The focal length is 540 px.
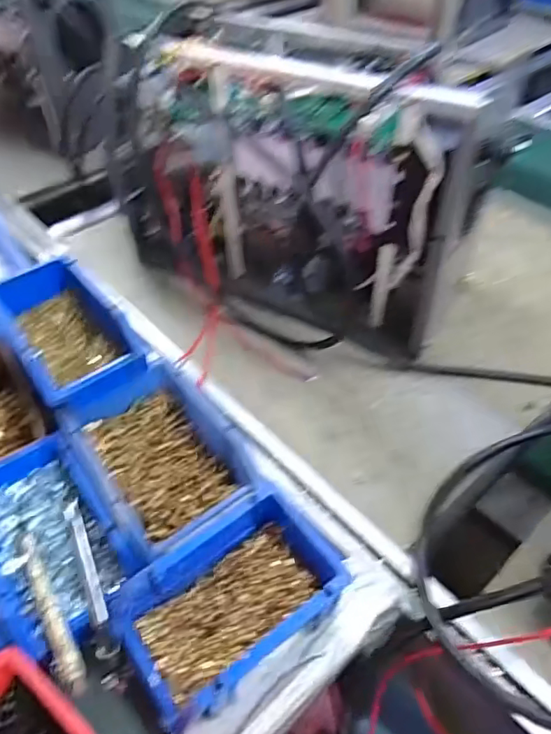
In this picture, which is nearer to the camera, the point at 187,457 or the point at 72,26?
the point at 187,457

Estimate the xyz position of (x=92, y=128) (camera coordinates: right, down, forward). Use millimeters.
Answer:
(-302, -394, 886)

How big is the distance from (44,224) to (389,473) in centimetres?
71.1

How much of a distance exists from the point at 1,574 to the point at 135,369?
0.675ft

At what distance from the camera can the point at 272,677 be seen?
415mm

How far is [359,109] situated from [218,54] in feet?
0.631

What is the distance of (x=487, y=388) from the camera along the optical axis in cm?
64.5

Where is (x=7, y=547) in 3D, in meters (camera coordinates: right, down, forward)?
(-0.223, 0.149, 0.445)

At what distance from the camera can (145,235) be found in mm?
785

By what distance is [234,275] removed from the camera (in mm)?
788

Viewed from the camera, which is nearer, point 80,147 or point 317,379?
point 317,379

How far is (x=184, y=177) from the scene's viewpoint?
70.3cm

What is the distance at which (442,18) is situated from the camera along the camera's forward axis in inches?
46.42

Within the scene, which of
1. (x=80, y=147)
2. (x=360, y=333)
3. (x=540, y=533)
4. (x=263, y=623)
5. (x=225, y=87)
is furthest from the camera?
(x=80, y=147)

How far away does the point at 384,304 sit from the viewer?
26.33 inches

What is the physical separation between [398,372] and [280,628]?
1.228 ft

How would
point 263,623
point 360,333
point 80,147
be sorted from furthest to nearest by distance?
point 80,147 > point 360,333 > point 263,623

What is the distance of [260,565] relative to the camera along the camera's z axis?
44.4 cm

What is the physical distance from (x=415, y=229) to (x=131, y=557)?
0.419m

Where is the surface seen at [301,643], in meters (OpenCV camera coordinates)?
(0.021, 0.221, 0.427)

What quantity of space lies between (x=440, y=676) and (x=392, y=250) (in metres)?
0.438

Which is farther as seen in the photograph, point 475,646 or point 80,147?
point 80,147

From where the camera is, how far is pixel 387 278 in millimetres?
642
